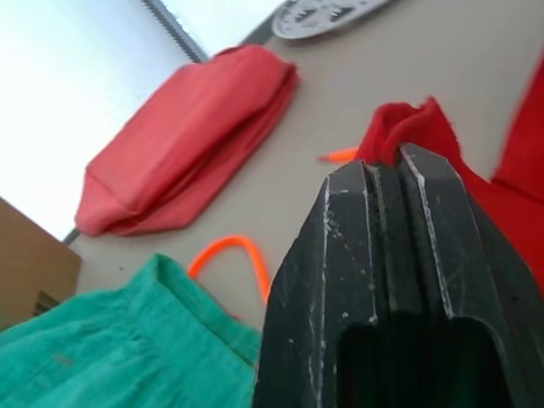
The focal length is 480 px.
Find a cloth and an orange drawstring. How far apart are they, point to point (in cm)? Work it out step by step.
Cloth: pixel (175, 155), depth ≈ 37.6 cm
Orange drawstring: pixel (226, 242), depth ≈ 30.5 cm
Difference across the image ≈ 7.8 cm
Depth difference = 37.6 − 30.5 = 7.1 cm
Distance = √(difference across the image² + depth difference²) = √(7.8² + 7.1²) = 10.5 cm
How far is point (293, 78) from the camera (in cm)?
42.5
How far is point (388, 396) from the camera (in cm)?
6.2
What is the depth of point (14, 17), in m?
0.552
